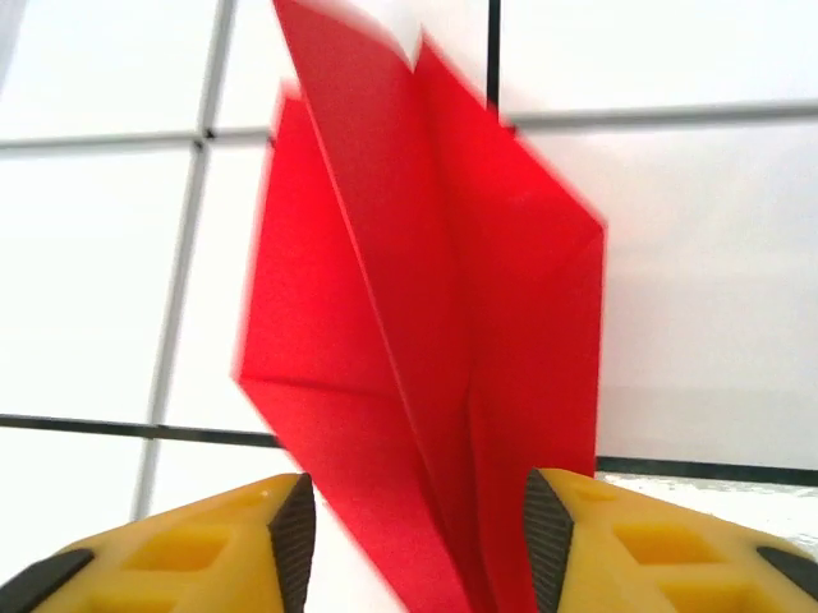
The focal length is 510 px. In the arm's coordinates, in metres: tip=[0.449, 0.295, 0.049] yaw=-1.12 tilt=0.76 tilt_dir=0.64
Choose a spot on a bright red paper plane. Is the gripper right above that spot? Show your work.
Bright red paper plane: at (458, 411)
Spot straight below the gripper: (444, 486)
Offset right in the picture ≈ 0.004 m
Offset up in the picture ≈ 0.018 m
Picture right, in the arm's axes = (cos(yaw), sin(yaw)) = (cos(-1.12), sin(-1.12)) = (0.436, -0.900)
Picture up, in the arm's axes = (-sin(yaw), cos(yaw)) = (0.900, 0.436)
Move = offset right * picture right + offset up * picture up = 0.004 * (0.436, -0.900) + 0.018 * (0.900, 0.436) = (0.018, 0.004) m
New position = tip + move = (0.449, 0.295) + (0.018, 0.004) = (0.467, 0.299) m
Distance to move = sqrt(0.018^2 + 0.004^2) = 0.018 m
Lined up (within 0.02 m)? 0.018 < 0.02, so yes
